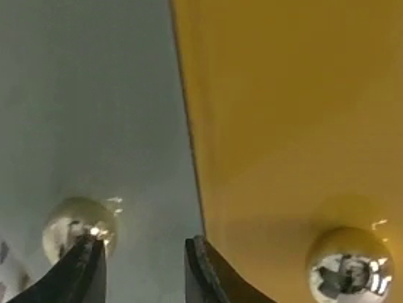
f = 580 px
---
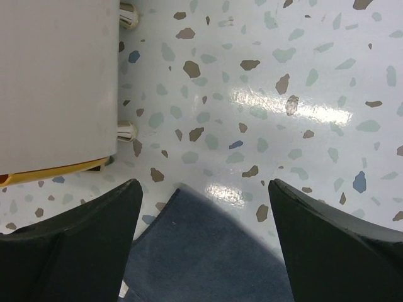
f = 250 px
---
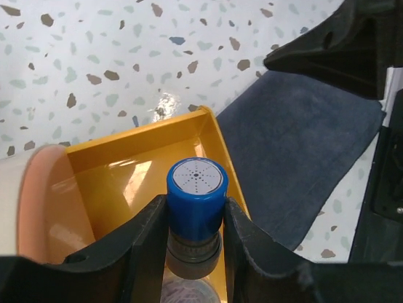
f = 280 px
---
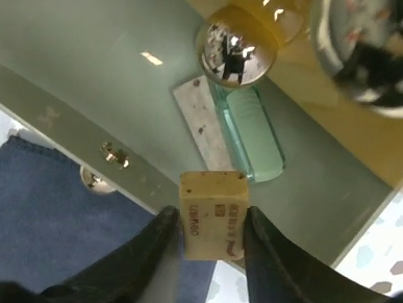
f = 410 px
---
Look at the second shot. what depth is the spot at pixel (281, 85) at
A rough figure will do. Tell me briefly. It's roughly 25 cm from the lens.
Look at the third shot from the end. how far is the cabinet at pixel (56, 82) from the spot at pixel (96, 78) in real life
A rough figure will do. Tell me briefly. Approximately 3 cm.
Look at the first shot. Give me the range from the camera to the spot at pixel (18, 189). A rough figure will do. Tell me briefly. Approximately 17 cm.
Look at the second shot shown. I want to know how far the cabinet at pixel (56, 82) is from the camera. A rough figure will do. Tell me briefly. The camera is 14 cm from the cabinet at pixel (56, 82).
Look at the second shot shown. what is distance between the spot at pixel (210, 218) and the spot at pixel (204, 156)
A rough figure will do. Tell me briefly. Somewhere around 7 cm.
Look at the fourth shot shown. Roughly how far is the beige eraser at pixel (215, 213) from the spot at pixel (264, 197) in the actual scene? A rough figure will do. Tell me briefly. It's about 10 cm.
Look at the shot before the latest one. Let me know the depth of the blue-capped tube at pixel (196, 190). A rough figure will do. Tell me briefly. Roughly 12 cm.
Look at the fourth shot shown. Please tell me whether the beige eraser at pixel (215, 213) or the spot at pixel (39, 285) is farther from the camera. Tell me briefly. It would be the spot at pixel (39, 285).
